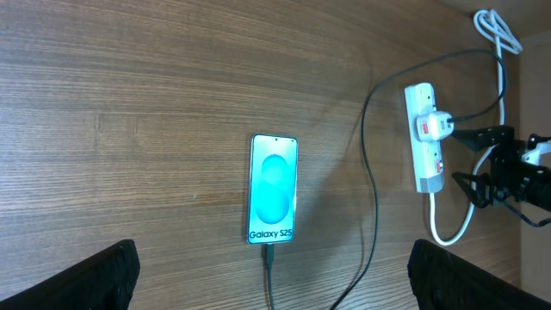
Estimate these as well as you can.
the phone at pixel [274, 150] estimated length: 14.4 cm
